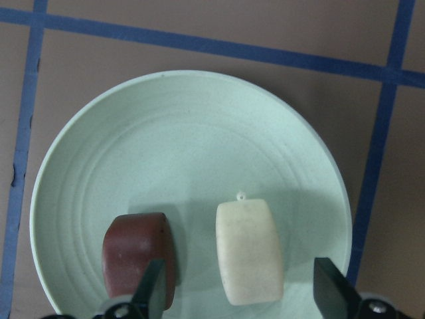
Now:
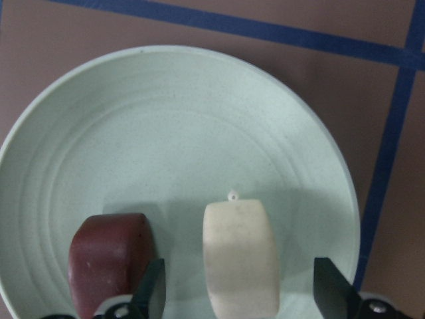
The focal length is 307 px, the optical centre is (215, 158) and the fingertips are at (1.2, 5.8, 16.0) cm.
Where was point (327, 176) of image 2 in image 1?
[322, 178]
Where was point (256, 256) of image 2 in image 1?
[262, 246]
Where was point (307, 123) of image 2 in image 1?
[303, 132]
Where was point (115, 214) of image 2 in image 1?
[139, 214]
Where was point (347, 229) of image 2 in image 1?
[341, 225]
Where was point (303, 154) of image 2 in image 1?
[301, 159]
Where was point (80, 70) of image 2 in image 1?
[111, 92]
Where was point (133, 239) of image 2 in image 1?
[156, 234]
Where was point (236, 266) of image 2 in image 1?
[245, 254]
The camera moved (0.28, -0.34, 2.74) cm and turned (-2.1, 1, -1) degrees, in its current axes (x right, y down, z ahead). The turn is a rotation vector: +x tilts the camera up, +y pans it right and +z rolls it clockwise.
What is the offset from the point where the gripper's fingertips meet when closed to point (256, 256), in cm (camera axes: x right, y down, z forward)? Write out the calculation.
In image 1: (262, 246)
Lens distortion: small
Without the rotation = (262, 246) rotated by (2.1, -1, 1) degrees = (255, 234)
Disparity in y = 234 − 256 = -22 px
Pixels from centre = 234 − 158 = 76 px
Depth = (focal length × move down − pixels from centre × move ahead) / disparity = (307 × (-0.34) − 76 × 2.74) / (-22) = (-104.38 − 208.24) / (-22) = -312.62 / (-22) = 14.2 cm
Right of the camera = (x − centre x) × depth / focal length = (256 − 215) × 14.2 / 307 = 1.9 cm
Down from the camera = (y − centre y) × depth / focal length = (256 − 158) × 14.2 / 307 = 4.5 cm
Offset = (right, down, depth) − fingertips = (1.9, 4.5, 14.2) − (1.2, 5.8, 16.0) = (0.7, -1.3, -1.8) cm
Between the fingers? maybe
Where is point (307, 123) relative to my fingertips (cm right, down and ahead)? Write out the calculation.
In image 1: (303, 132)
Lens distortion: small
Without the rotation = (303, 132) rotated by (2.1, -1, 1) degrees = (298, 122)
Disparity in x = 298 − 307 = -9 px, too small to triangulate
Depth ≈ 15.3 cm
Right of the camera = (x − centre x) × depth / focal length = (307 − 215) × 15.3 / 307 = 4.6 cm
Down from the camera = (y − centre y) × depth / focal length = (123 − 158) × 15.3 / 307 = -1.7 cm
Offset = (right, down, depth) − fingertips = (4.6, -1.7, 15.3) − (1.2, 5.8, 16.0) = (3.4, -7.5, -0.7) cm
Between the fingers? no
